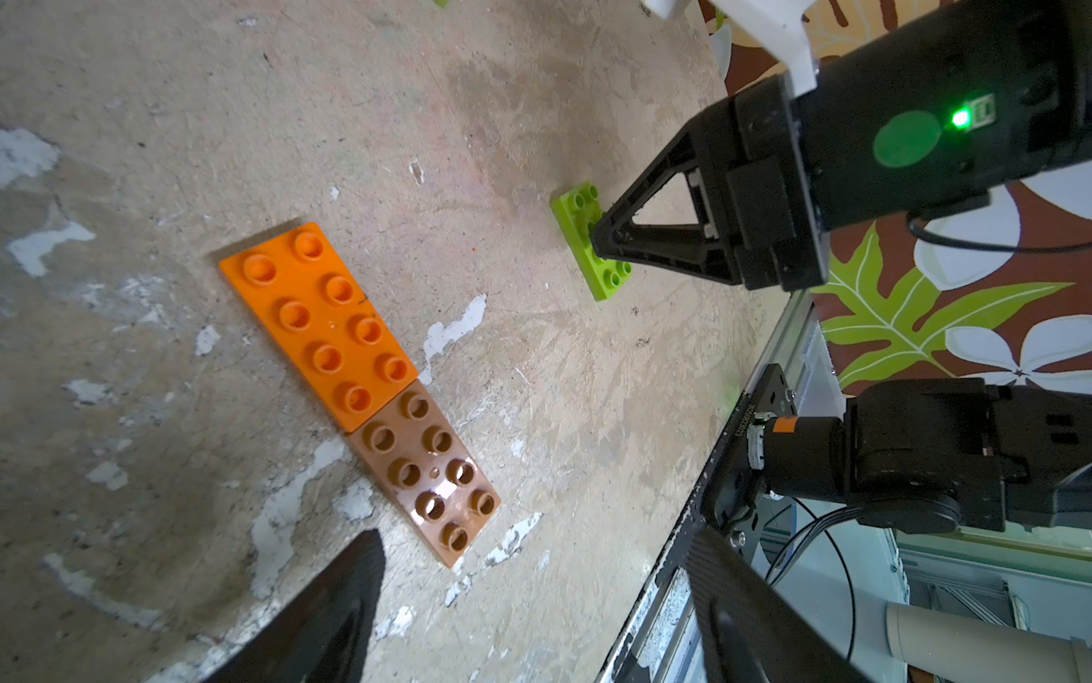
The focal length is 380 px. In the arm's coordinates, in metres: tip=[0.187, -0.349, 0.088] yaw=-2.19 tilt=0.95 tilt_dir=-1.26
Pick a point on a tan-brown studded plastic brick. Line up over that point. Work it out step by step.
Tan-brown studded plastic brick: at (431, 478)
Spot straight below the gripper: (432, 514)
Offset right in the picture ≈ 0.000 m
Offset up in the picture ≈ 0.011 m
Picture right, in the arm's axes = (cos(yaw), sin(yaw)) = (cos(-2.19), sin(-2.19)) = (-0.580, -0.814)
Picture up, in the arm's axes = (-sin(yaw), cos(yaw)) = (0.814, -0.580)
Move = offset right × picture right + offset up × picture up = 0.000 × (-0.580, -0.814) + 0.011 × (0.814, -0.580) = (0.009, -0.006) m
Target = tip + move = (0.187, -0.349) + (0.009, -0.006) = (0.196, -0.355) m
Length of the move = √(0.009² + (-0.006)²) = 0.011 m
Lined up to begin with (within 0.02 m)? 0.011 < 0.02, so yes
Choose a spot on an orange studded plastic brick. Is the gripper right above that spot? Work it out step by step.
Orange studded plastic brick: at (322, 323)
Spot straight below the gripper: (432, 514)
Offset right in the picture ≈ -0.044 m
Offset up in the picture ≈ 0.061 m
Picture right, in the arm's axes = (cos(yaw), sin(yaw)) = (cos(-2.19), sin(-2.19)) = (-0.580, -0.814)
Picture up, in the arm's axes = (-sin(yaw), cos(yaw)) = (0.814, -0.580)
Move = offset right × picture right + offset up × picture up = -0.044 × (-0.580, -0.814) + 0.061 × (0.814, -0.580) = (0.075, 0.000) m
Target = tip + move = (0.187, -0.349) + (0.075, 0.000) = (0.262, -0.349) m
Length of the move = √(0.075² + 0.000²) = 0.075 m
Lined up (within 0.02 m)? 0.075 ≥ 0.02, so no
